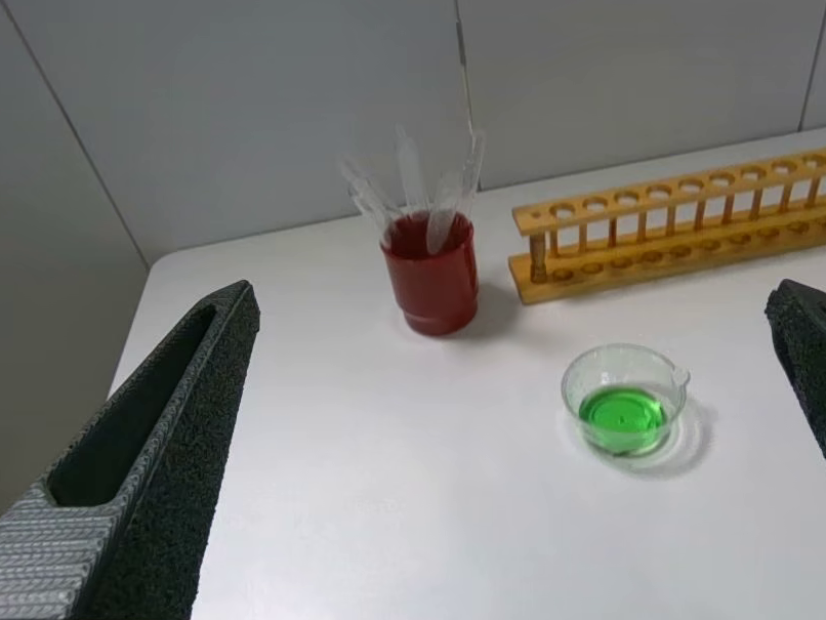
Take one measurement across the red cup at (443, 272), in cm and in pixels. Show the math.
Actual size ≈ 7.6 cm
Endpoints: (390, 278), (476, 270)
Apparent size = sqrt((476 - 390)^2 + (278 - 270)^2) = 86 px
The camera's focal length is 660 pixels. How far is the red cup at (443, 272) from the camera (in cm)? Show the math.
Distance from the camera = focal length * actual size / apparent size = 660 * 7.6 / 86 = 58.3 cm
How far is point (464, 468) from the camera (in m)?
0.490
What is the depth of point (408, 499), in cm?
47.6
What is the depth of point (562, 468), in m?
0.477
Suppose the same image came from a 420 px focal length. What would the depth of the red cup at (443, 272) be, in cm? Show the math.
Distance from the camera = focal length * actual size / apparent size = 420 * 7.6 / 86 = 37.1 cm
